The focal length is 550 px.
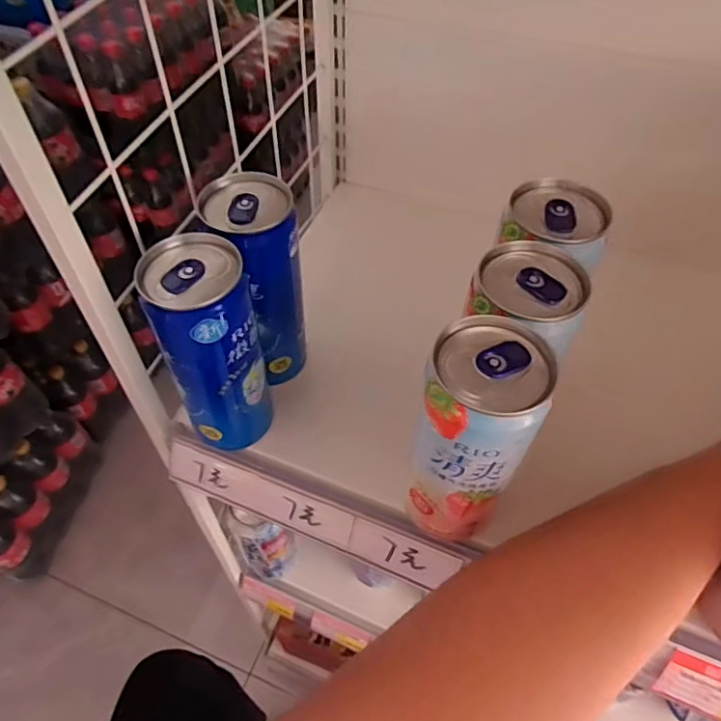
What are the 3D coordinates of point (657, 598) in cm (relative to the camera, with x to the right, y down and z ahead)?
(13.7, 11.1, 26.5)

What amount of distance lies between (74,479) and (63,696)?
16.94 inches

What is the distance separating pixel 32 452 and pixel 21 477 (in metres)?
0.051

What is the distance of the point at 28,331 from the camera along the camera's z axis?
1004 millimetres

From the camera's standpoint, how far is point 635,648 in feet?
0.854

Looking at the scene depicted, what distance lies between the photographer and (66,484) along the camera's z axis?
1153 millimetres

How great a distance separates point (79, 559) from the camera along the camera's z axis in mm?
1140

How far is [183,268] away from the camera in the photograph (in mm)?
271

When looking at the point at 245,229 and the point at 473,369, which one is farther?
the point at 245,229

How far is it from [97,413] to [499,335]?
114.7 cm

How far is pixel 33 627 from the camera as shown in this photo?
41.33 inches

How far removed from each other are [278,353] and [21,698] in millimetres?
1101

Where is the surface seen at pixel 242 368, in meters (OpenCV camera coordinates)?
(-0.067, 0.004, 0.306)

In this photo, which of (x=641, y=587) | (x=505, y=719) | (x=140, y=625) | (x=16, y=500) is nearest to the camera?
(x=505, y=719)

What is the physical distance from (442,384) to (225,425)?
172 mm

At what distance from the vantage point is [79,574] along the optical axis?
1.131 metres

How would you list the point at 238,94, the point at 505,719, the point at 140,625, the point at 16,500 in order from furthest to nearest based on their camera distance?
the point at 238,94 > the point at 140,625 > the point at 16,500 > the point at 505,719

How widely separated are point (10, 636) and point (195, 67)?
3.928ft

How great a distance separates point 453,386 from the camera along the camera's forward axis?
23.6cm

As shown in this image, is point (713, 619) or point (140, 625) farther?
point (140, 625)

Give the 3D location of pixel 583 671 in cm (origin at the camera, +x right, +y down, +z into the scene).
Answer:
(9.8, 13.7, 24.9)

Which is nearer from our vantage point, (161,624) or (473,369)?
(473,369)

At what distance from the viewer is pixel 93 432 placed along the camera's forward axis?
1.190 metres
